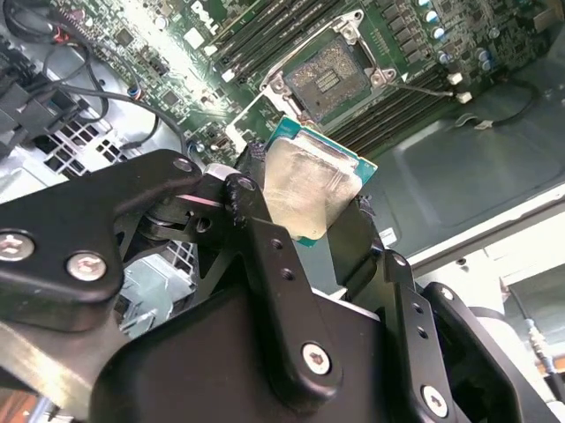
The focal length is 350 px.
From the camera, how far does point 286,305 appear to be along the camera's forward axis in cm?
7.0

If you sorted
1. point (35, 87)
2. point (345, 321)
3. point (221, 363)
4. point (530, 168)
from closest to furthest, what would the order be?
point (221, 363), point (345, 321), point (530, 168), point (35, 87)

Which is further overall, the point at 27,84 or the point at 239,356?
the point at 27,84

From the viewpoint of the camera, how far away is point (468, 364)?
0.094 m

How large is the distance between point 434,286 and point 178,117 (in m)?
0.281

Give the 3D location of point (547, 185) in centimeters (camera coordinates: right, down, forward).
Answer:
(16.0, -1.5, 20.7)

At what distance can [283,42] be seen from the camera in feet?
0.937

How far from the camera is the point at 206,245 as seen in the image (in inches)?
4.33

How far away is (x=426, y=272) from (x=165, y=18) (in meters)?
0.275

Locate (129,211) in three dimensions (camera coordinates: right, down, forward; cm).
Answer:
(-3.5, 0.0, 8.0)

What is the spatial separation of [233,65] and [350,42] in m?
0.097

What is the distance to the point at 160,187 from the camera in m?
0.091

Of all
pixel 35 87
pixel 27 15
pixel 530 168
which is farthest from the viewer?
pixel 27 15

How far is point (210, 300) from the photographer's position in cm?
7.3

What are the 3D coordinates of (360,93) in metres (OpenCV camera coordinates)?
(0.070, -0.103, 0.308)

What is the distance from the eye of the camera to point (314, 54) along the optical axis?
289 millimetres

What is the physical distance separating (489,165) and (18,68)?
0.335 meters

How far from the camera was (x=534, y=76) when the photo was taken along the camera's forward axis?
27.3cm

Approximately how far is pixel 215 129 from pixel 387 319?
0.914ft

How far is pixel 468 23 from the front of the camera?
0.904ft

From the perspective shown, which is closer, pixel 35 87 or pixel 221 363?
pixel 221 363

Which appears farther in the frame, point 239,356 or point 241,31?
point 241,31

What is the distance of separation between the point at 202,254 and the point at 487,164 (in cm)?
23.0
